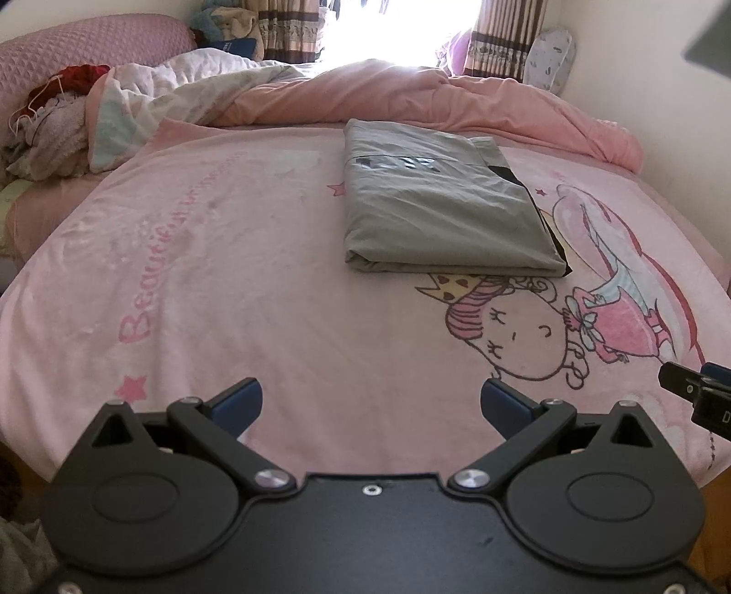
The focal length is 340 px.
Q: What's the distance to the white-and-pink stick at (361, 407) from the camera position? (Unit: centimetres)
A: white-and-pink stick not found
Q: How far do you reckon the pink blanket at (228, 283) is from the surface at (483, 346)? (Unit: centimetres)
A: 25.0 cm
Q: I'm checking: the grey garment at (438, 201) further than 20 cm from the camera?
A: yep
